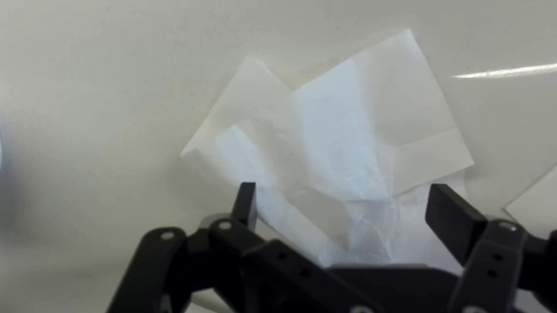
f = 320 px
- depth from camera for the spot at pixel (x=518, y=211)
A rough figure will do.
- 197 mm
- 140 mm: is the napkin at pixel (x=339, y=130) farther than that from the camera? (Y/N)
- Y
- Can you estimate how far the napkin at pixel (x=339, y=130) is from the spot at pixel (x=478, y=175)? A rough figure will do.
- 89 mm
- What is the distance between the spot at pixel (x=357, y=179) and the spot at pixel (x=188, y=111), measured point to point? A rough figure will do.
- 110 mm
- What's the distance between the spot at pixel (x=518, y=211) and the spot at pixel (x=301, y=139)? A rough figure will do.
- 141 mm
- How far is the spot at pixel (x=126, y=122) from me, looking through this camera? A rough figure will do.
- 197 mm
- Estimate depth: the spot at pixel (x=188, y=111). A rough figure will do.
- 193 mm
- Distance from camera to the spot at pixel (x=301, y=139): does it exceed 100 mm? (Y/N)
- Y
